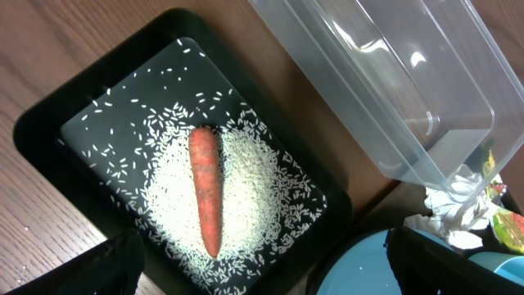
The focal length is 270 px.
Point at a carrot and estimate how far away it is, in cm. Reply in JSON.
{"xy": [202, 142], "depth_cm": 25.3}
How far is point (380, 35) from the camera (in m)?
0.328
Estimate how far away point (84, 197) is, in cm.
23.5
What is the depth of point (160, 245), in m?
0.267
